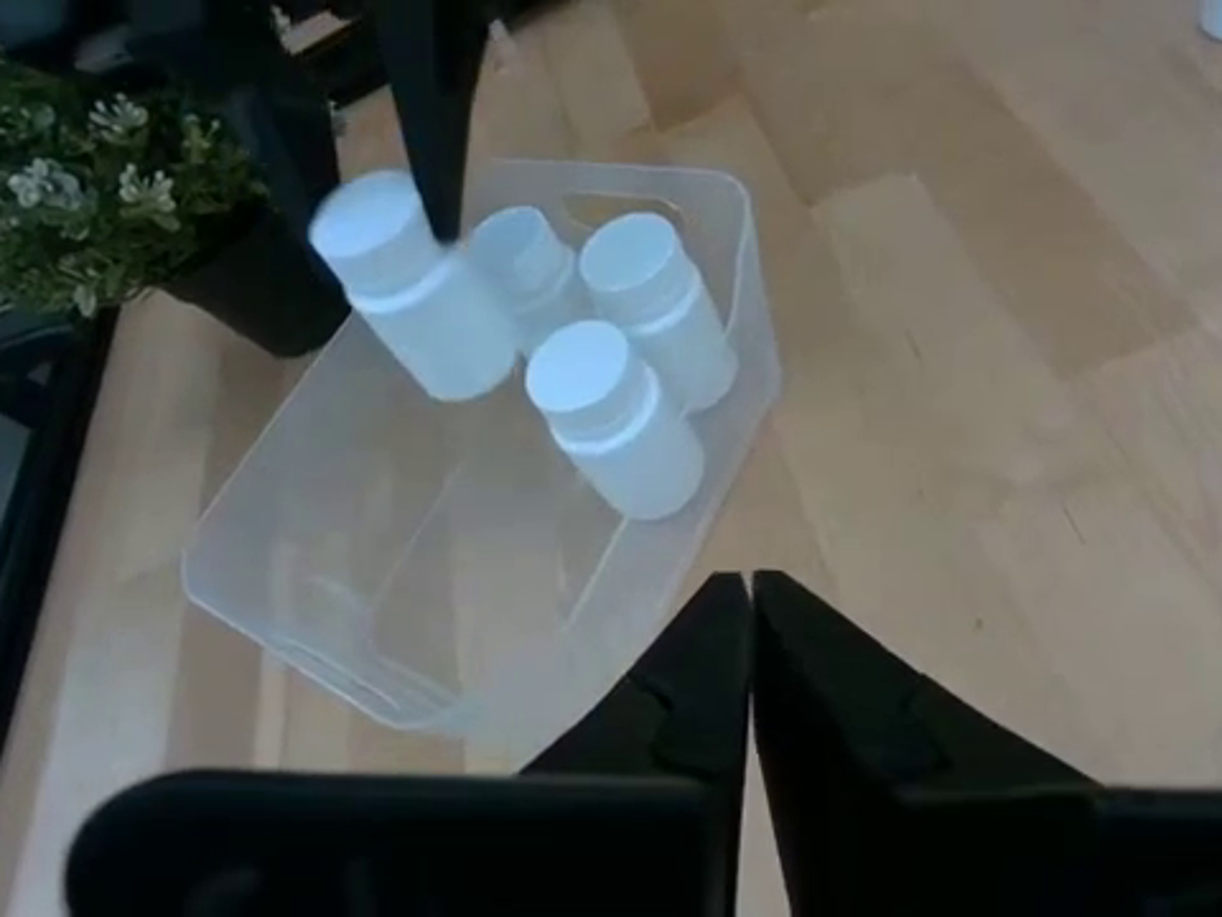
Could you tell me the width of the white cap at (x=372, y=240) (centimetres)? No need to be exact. About 3 centimetres across.
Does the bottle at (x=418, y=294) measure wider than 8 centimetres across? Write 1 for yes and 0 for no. 0
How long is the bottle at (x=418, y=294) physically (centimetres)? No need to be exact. Best guess, 8 centimetres.
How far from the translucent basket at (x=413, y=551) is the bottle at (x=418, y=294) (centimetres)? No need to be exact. Around 13 centimetres.
